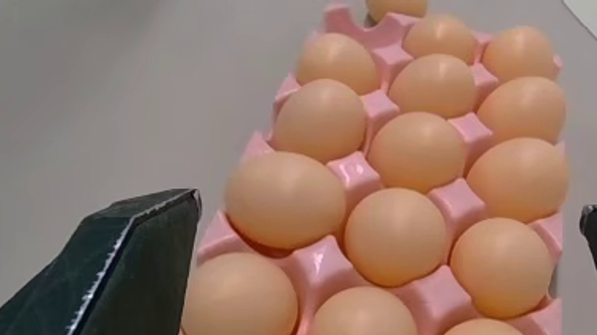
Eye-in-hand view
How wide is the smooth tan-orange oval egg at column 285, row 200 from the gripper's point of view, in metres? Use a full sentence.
To fit around the smooth tan-orange oval egg at column 285, row 200, the fingers should spread 0.05 metres.
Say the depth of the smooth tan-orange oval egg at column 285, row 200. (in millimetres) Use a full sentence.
The estimated depth of the smooth tan-orange oval egg at column 285, row 200 from the camera is 237 millimetres.
